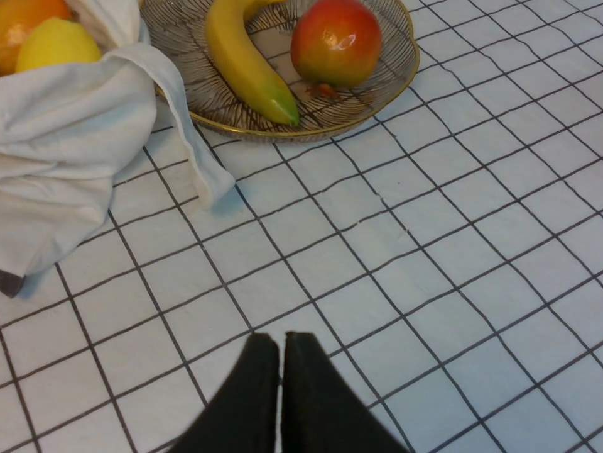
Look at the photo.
Depth of the surface at (52,167) from the viewer? In cm, please. Roughly is fine. Leave out the unit.
40

Of the surface at (522,222) and the surface at (0,311), which lies nearer to the camera?
surface at (0,311)

Say the depth of the surface at (277,100). In cm, please. Roughly is fine. Leave out the unit.
45

What distance separates the surface at (537,228) from the camera? In cm, please. Roughly is fine. Leave out the unit.
44

Is the camera more than 30 centimeters away from the surface at (151,78)?
yes

Estimate depth: the surface at (37,34). In cm, please. Roughly is fine. Leave out the unit.
41

Report the point-to-point distance between the surface at (537,228) and the surface at (277,100). In cm, please. Roughly is fine. Leave out the unit.
22

